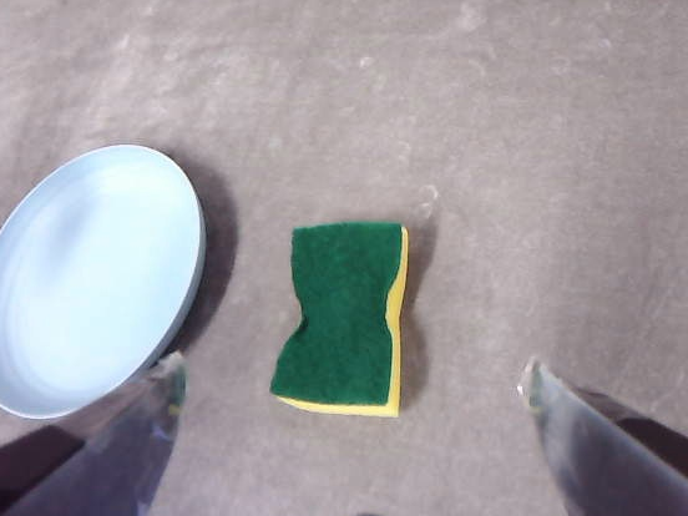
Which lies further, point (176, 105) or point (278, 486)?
point (176, 105)

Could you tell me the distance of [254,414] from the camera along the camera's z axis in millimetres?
338

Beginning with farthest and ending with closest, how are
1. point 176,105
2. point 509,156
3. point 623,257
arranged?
1. point 176,105
2. point 509,156
3. point 623,257

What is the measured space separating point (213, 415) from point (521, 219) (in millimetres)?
219

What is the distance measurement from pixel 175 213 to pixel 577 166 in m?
0.274

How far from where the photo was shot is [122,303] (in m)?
0.400

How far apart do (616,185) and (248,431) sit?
0.251 metres

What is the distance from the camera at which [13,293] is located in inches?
17.14

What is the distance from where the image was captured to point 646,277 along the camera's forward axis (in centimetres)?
27.9

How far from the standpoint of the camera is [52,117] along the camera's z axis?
53.0cm

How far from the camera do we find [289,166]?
0.399 m

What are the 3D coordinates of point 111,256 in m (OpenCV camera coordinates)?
(-0.172, -0.001, 0.423)

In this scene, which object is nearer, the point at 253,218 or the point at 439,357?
the point at 439,357

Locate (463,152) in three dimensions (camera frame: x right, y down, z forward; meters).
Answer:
(0.074, -0.065, 0.347)

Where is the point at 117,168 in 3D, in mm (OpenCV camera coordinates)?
(-176, -69, 445)

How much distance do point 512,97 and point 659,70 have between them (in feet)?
0.265

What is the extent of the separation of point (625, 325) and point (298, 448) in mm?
186

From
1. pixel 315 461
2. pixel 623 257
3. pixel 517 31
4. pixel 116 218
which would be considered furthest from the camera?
pixel 116 218

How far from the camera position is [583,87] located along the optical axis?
0.331m

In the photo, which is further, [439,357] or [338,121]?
[338,121]

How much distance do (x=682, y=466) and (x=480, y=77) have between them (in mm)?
318

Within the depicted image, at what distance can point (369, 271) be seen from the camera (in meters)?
0.304

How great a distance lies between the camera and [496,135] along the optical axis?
34.2cm
